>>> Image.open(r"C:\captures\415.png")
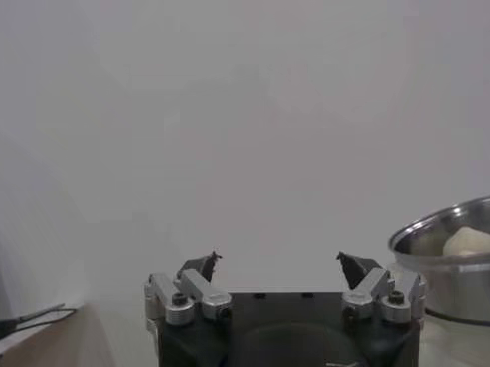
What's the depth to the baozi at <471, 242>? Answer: About 44.0 centimeters
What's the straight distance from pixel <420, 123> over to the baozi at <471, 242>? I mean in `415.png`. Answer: About 34.2 centimeters
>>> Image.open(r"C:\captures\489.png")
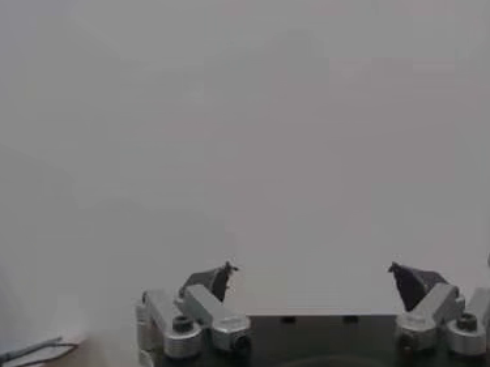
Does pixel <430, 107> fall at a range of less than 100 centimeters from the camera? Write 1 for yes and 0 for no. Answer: 1
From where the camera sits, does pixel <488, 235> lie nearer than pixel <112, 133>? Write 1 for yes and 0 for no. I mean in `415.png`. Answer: 1
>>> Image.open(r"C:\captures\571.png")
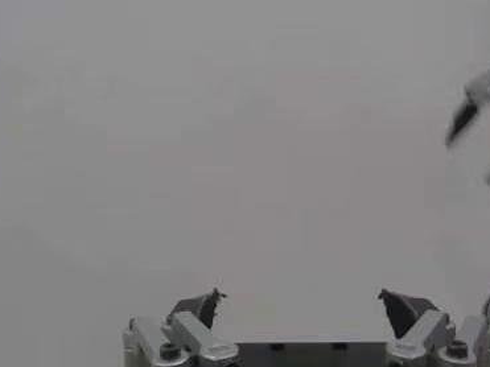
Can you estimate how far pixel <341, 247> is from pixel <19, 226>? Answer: About 54.4 centimeters
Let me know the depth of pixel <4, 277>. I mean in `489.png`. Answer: About 82.8 centimeters
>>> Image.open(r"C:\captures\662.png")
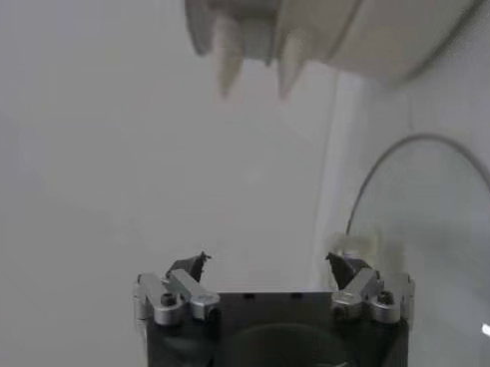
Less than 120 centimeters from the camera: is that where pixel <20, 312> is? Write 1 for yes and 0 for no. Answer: 1
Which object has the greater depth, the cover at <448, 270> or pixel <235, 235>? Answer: Pixel <235, 235>
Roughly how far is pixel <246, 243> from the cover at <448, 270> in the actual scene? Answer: About 40.9 centimeters
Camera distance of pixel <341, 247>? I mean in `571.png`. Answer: About 67.8 centimeters
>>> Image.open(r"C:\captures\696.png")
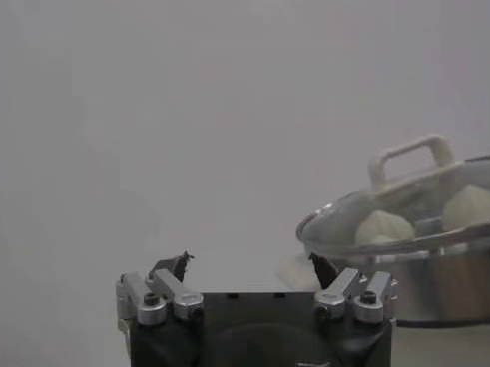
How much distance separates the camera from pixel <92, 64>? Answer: About 57.9 centimeters
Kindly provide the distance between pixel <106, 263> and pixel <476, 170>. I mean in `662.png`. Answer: About 57.8 centimeters
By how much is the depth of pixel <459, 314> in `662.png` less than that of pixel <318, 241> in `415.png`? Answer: 48.7 centimeters
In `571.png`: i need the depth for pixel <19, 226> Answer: About 76.4 centimeters
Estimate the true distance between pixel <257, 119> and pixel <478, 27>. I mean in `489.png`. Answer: About 38.6 centimeters
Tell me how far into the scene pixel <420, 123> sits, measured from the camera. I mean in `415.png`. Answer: About 69.7 centimeters
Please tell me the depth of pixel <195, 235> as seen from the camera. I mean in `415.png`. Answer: About 73.1 centimeters
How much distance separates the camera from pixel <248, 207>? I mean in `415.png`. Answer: About 71.9 centimeters
